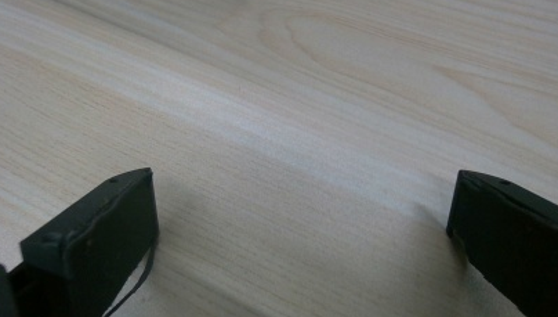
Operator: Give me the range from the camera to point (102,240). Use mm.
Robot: 60 mm
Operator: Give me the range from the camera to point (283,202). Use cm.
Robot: 10.2 cm
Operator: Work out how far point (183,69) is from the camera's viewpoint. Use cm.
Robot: 12.9 cm
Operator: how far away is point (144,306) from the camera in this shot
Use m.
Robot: 0.087 m
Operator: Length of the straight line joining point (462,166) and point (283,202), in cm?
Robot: 6.6 cm
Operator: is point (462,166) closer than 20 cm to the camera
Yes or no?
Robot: yes
